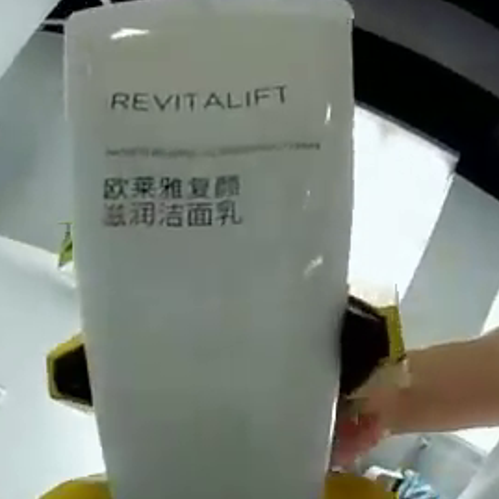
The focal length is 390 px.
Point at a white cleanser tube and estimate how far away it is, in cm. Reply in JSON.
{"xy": [210, 101], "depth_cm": 4.6}
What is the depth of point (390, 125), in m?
2.581
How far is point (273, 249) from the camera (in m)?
0.053
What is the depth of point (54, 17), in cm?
291.7
